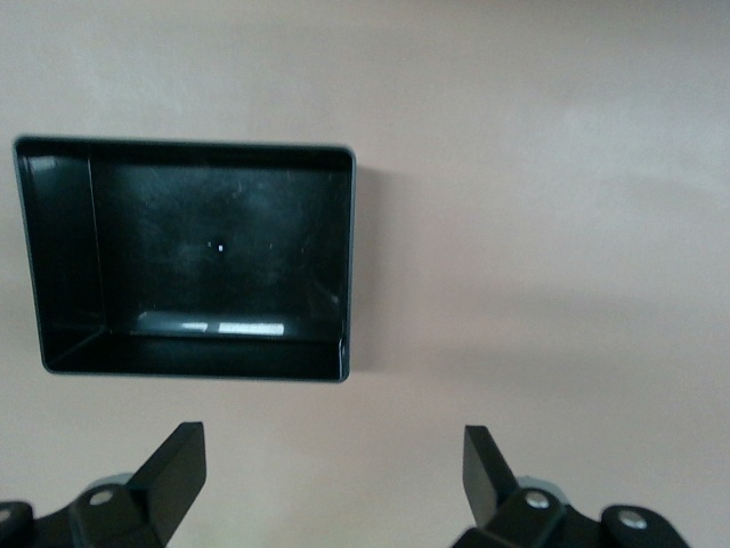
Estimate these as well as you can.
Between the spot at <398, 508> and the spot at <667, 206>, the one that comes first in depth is the spot at <667, 206>.
